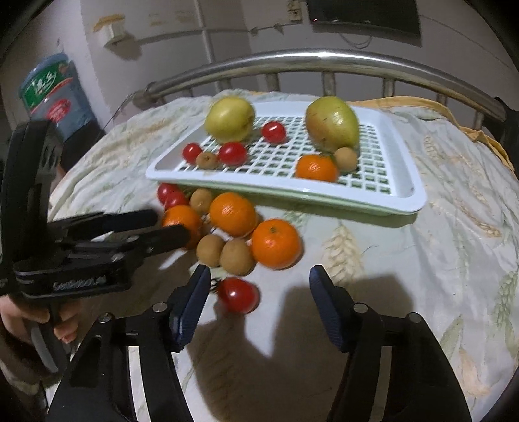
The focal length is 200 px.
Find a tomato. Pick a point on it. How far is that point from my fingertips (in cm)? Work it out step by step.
Where the fingertips would meet: at (259, 272), depth ≈ 12.9 cm
Tomato: at (238, 294), depth ≈ 11.9 cm
Ahead = object depth - fingertip depth = 11.9 - 12.9 = -1.0 cm
Right of the fingertips ≈ -1.3 cm
Down from the fingertips ≈ 1.2 cm
Straight-line distance = sqrt(ahead^2 + right^2 + down^2) = sqrt((-1.0)^2 + (-1.3)^2 + 1.2^2) = 2.0 cm
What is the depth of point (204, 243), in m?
0.15
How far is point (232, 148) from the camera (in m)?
0.22
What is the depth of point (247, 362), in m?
0.10
